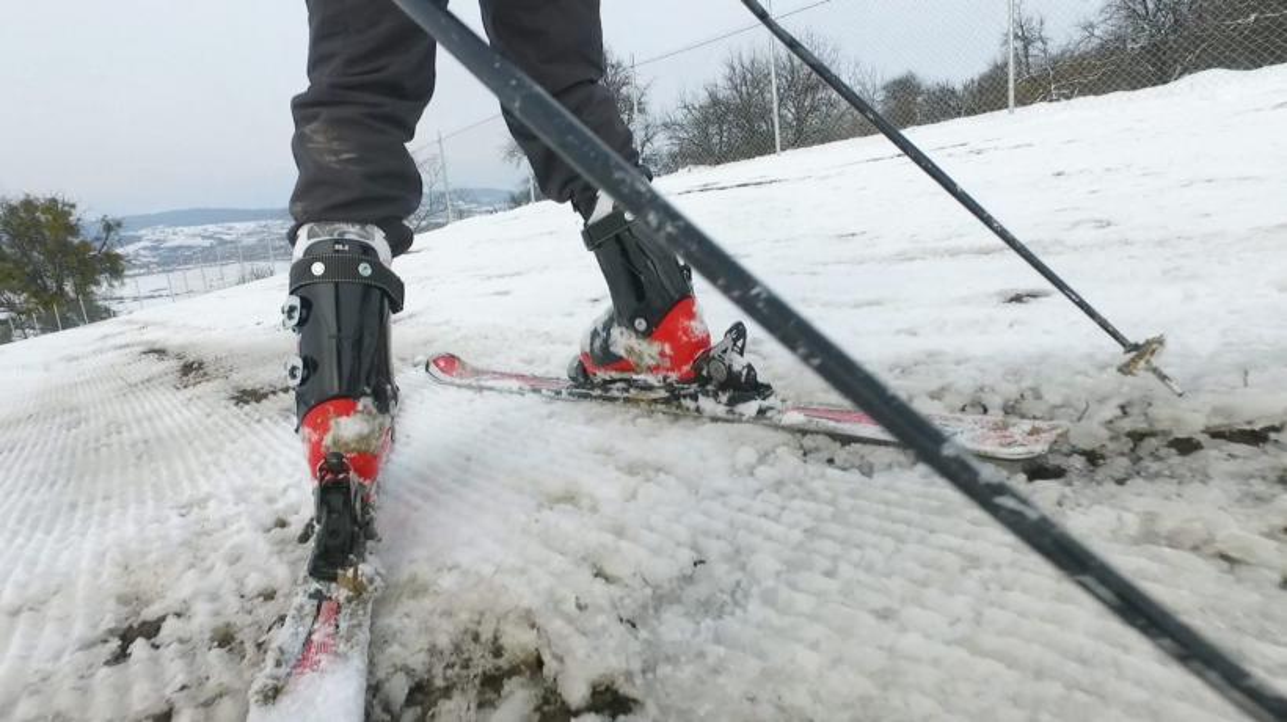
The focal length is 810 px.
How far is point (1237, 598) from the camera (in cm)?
75.7
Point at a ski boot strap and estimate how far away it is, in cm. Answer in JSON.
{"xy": [347, 275], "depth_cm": 87.4}
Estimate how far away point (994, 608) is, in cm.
77.2
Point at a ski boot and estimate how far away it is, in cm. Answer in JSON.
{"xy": [342, 380], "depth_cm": 86.8}
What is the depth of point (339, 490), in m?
0.84
